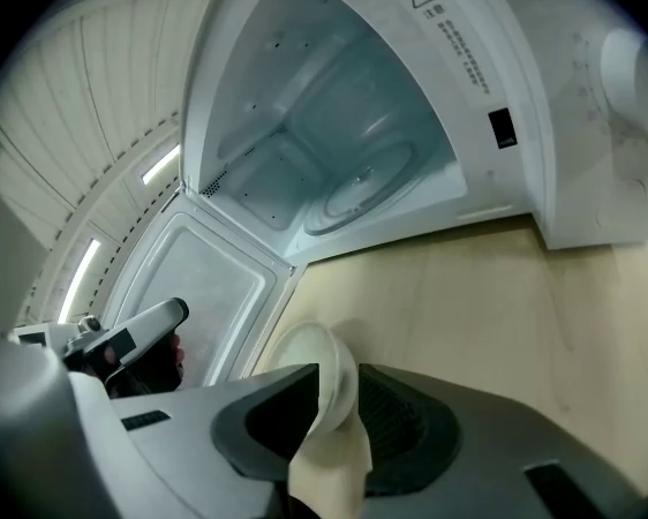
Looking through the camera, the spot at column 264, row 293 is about 0.299m away.
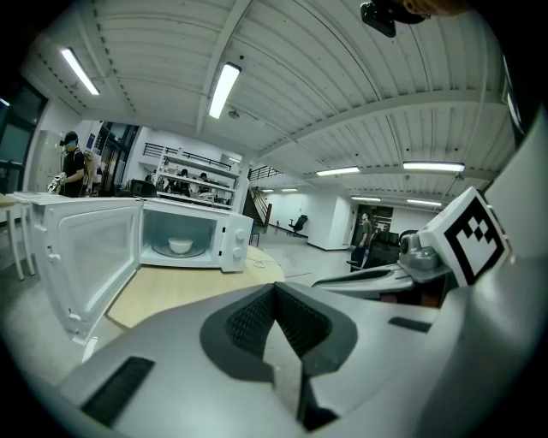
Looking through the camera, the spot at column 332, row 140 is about 2.489m away.
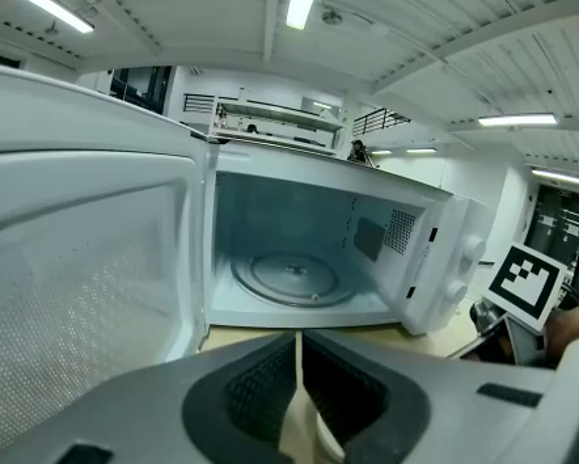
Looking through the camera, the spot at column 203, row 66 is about 2.665m away.
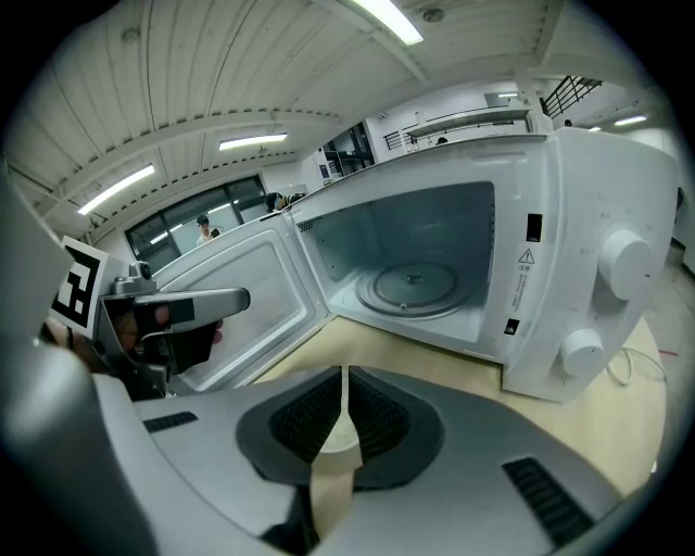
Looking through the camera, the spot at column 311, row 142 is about 3.378m away.
